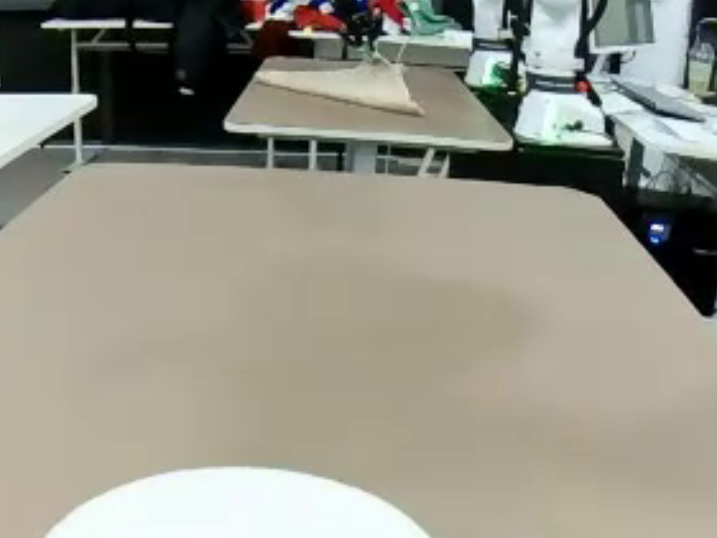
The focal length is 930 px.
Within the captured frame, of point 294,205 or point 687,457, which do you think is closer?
point 687,457

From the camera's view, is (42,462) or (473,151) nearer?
(42,462)

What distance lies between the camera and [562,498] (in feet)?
1.457

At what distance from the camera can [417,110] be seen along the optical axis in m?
2.052

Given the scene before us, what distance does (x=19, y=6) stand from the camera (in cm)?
474.8

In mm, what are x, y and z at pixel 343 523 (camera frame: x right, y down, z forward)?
(-2, 33, 118)

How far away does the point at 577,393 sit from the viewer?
1.823 ft

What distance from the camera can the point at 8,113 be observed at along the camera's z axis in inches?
53.36

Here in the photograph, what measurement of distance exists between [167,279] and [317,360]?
0.174 m

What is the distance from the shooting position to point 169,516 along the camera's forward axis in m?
0.116

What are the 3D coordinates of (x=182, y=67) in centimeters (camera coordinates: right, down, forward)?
(-76.2, -90.1, 397.4)

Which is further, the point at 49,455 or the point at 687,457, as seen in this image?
the point at 687,457

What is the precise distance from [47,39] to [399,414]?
4.815 m

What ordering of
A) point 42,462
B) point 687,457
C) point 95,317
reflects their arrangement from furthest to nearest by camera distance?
point 95,317 > point 687,457 > point 42,462

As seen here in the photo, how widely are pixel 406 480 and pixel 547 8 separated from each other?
1644mm

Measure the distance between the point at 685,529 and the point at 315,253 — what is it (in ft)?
1.389

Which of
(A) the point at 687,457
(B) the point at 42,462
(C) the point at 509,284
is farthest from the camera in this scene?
(C) the point at 509,284

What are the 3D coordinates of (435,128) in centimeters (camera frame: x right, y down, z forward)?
(16.2, -29.2, 190.8)

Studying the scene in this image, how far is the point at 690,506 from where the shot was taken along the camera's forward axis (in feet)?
1.457

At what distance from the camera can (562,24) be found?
1.909 meters

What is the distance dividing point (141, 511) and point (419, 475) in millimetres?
349

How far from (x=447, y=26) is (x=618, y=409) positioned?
372.4 centimetres

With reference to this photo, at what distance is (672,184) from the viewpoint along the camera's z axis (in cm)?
312.6
